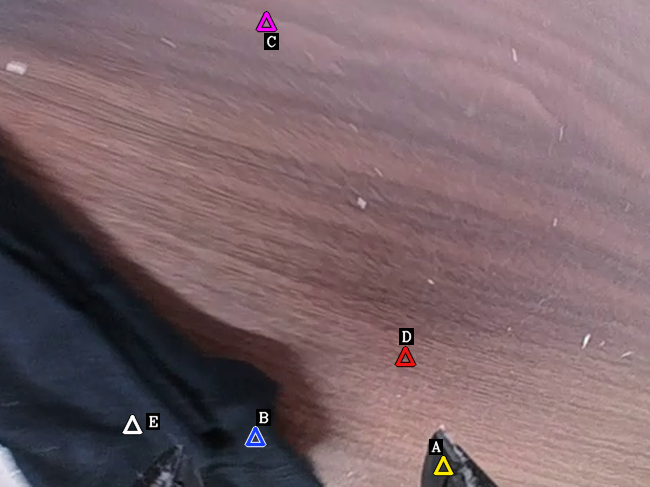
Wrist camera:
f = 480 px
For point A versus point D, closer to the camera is point A.
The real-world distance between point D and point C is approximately 138 mm.
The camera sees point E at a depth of 152 mm.
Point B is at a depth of 147 mm.
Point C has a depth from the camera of 175 mm.
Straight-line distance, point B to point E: 45 mm.
